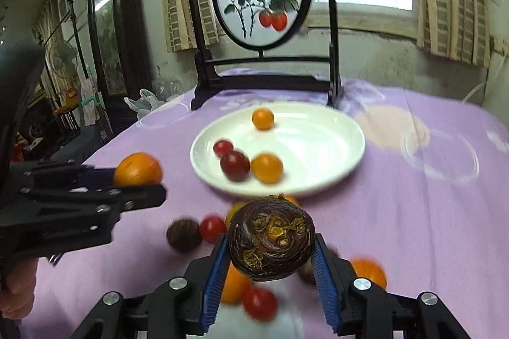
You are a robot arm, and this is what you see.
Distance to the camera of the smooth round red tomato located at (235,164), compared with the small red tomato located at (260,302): farther.
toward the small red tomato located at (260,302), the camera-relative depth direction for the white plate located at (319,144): closer
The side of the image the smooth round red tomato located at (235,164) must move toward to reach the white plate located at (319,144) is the right.
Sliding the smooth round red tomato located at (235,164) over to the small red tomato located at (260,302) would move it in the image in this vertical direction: down.
